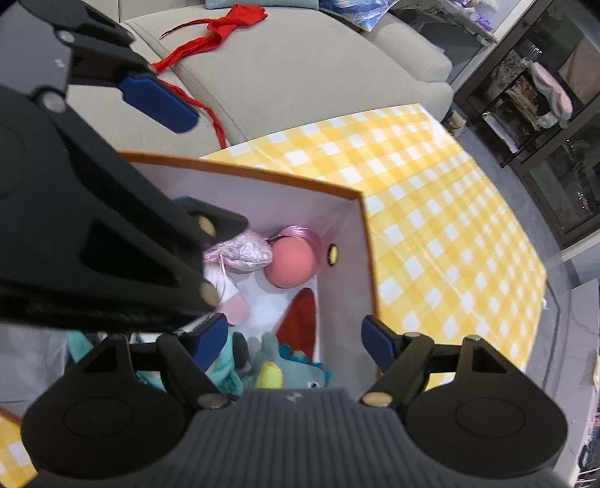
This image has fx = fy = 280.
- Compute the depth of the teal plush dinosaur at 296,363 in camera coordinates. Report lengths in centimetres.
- about 23.3 centimetres
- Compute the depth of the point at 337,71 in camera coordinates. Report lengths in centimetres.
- about 51.8 centimetres
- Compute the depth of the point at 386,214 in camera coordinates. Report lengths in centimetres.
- about 38.3 centimetres
